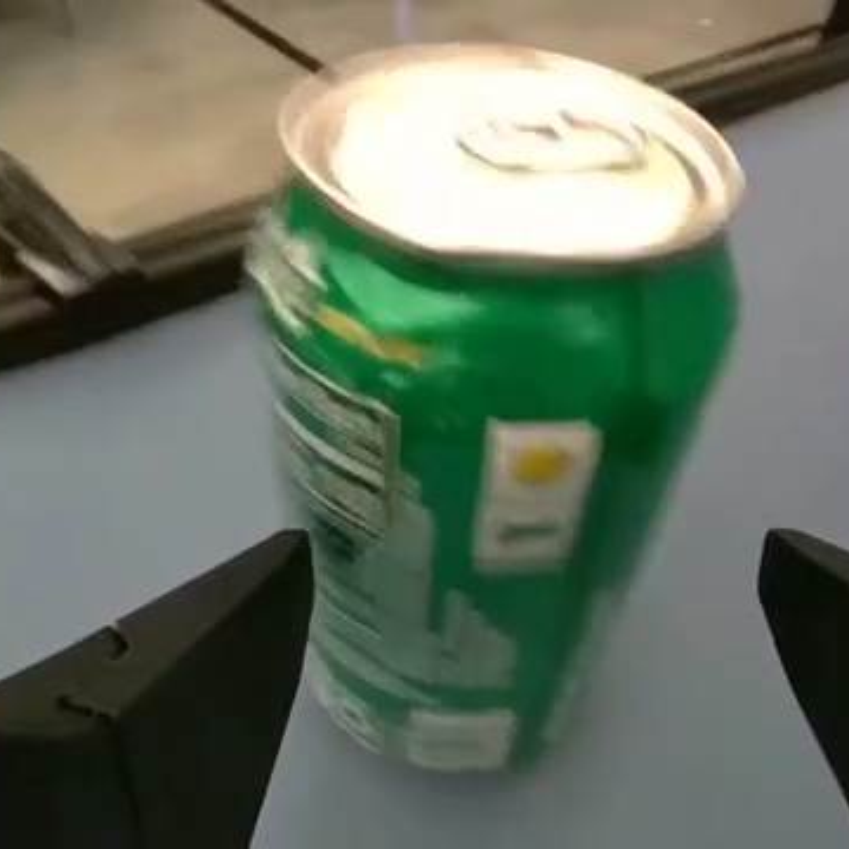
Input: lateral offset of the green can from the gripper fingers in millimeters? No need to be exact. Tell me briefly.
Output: Close to 8 mm left.
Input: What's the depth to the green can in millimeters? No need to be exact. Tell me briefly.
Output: 84 mm or so.
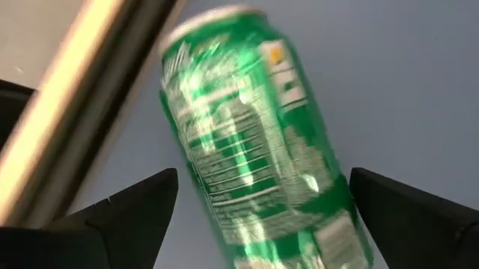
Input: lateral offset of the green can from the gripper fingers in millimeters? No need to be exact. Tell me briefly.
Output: Close to 10 mm left.
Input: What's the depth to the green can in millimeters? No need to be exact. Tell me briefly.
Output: 77 mm or so.
